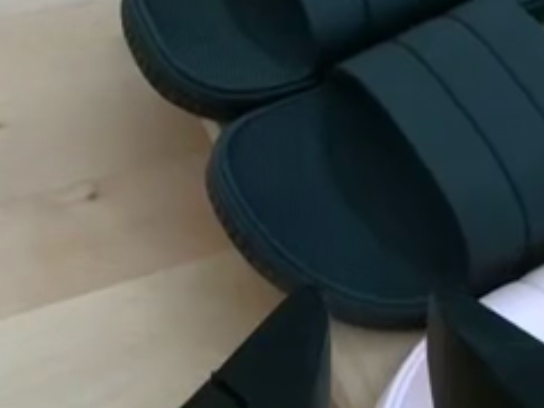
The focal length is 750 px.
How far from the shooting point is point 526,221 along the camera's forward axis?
8.97 inches

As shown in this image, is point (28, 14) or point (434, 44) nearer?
point (434, 44)

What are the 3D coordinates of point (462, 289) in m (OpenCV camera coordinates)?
(0.060, 0.027, 0.231)

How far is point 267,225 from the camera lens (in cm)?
23.4

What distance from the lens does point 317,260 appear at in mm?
234

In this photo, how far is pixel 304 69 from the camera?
263 millimetres

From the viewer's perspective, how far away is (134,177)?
313 mm

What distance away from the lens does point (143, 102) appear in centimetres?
33.3

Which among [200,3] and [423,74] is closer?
[423,74]

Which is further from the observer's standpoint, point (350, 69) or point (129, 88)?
point (129, 88)

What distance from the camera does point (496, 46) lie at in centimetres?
24.5

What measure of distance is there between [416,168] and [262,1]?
0.290 feet

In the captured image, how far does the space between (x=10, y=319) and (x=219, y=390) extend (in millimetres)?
220

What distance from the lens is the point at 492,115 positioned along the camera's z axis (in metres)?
0.23

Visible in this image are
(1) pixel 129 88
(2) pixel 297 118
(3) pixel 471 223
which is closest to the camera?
(3) pixel 471 223

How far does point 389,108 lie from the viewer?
0.24 metres

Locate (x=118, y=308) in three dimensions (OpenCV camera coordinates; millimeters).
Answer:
(-57, 39, 284)

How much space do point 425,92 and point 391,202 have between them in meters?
0.04

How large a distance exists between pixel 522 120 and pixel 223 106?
0.10 m

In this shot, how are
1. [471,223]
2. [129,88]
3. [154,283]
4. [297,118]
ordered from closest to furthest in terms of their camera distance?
[471,223], [297,118], [154,283], [129,88]

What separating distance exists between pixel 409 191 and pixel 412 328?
1.85 inches

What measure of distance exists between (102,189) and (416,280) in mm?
139

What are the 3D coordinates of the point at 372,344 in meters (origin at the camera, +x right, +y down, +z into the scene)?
(0.034, 0.047, 0.248)
